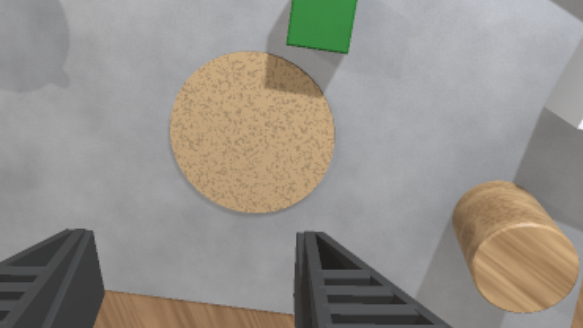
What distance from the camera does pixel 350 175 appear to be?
316mm

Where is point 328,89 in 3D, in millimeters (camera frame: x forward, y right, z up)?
(301, 20, 42)

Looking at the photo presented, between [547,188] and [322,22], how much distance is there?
0.517 ft

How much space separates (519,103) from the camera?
11.49 inches

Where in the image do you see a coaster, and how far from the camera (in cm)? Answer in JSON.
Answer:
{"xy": [252, 131], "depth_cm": 31.0}

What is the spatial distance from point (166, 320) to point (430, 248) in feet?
0.596

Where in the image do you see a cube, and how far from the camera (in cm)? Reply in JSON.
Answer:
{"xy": [322, 16], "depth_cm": 25.8}

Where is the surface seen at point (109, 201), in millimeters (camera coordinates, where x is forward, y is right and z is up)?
(340, -116, -24)

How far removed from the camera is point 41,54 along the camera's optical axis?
0.313 m

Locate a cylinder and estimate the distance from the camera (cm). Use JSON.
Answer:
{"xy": [514, 248], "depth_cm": 25.7}

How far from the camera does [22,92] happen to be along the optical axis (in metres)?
0.323

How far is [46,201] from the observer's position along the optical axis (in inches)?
13.59

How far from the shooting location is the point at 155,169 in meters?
0.329

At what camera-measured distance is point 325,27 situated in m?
0.260

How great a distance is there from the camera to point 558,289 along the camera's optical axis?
0.857 ft
